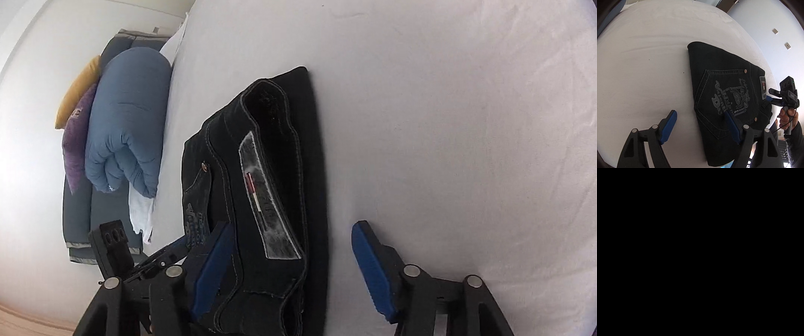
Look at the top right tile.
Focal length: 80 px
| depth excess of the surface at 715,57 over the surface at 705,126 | 0.040 m. |
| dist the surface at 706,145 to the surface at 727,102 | 0.083 m. |
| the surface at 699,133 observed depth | 0.123 m. |
